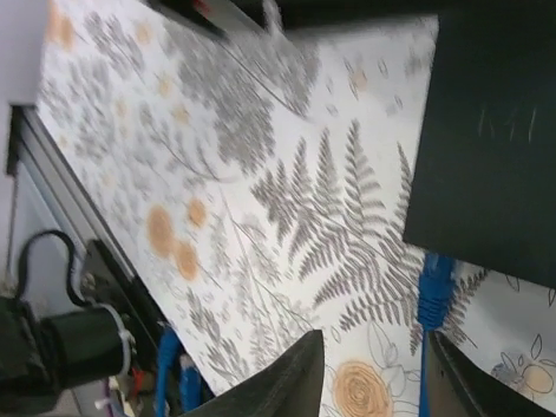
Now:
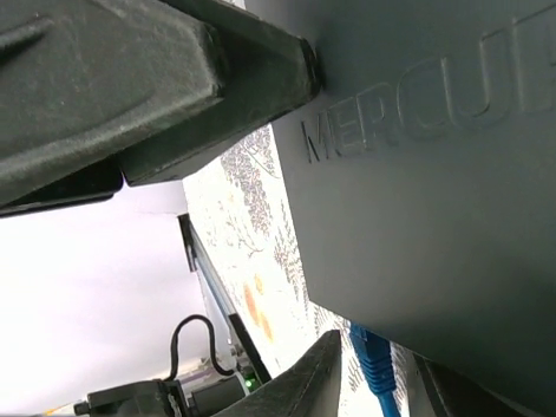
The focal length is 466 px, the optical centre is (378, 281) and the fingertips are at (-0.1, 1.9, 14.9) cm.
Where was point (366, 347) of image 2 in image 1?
[435, 285]
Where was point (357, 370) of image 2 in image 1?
[362, 309]
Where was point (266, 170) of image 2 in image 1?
[286, 106]
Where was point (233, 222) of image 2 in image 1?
[169, 140]
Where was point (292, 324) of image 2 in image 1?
[253, 261]
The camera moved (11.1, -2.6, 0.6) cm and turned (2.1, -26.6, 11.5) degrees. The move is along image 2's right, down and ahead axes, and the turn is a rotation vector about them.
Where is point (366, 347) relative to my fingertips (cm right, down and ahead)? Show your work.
Match in image 1: (435, 285)
Lens distortion: small
Corrected for the turn = (435, 285) rotated by (-2.1, 26.6, -11.5) degrees = (687, 266)
Parallax in x = 687 − 366 = 321 px
Pixels from centre = 687 − 378 = 309 px
Depth = (focal length × move right − pixels from centre × move ahead) ÷ parallax = (466 × 11.1 − 309 × 0.6) ÷ 321 = (5172.6 − 185.4) ÷ 321 = 4987.2 ÷ 321 = 15.5 cm
Right of the camera = (x − centre x) × depth ÷ focal length = (366 − 378) × 15.5 ÷ 466 = -0.4 cm
Down from the camera = (y − centre y) × depth ÷ focal length = (347 − 281) × 15.5 ÷ 466 = 2.2 cm
Offset = (right, down, depth) − fingertips = (-0.4, 2.2, 15.5) − (-0.1, 1.9, 14.9) = (-0.3, 0.3, 0.6) cm
Would the fingertips close on that exact spot? yes
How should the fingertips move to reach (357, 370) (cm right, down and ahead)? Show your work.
Match in image 1: (362, 309)
Lens distortion: small
Corrected for the turn = (362, 309) rotated by (-2.1, 26.6, -11.5) degrees = (599, 309)
Parallax in x = 599 − 357 = 242 px
Pixels from centre = 599 − 378 = 221 px
Depth = (focal length × move right − pixels from centre × move ahead) ÷ parallax = (466 × 11.1 − 221 × 0.6) ÷ 242 = (5172.6 − 132.6) ÷ 242 = 5040 ÷ 242 = 20.8 cm
Right of the camera = (x − centre x) × depth ÷ focal length = (357 − 378) × 20.8 ÷ 466 = -0.9 cm
Down from the camera = (y − centre y) × depth ÷ focal length = (370 − 281) × 20.8 ÷ 466 = 4.0 cm
Offset = (right, down, depth) − fingertips = (-0.9, 4.0, 20.8) − (-0.1, 1.9, 14.9) = (-0.8, 2.1, 5.9) cm
Would the fingertips close on that exact spot? no
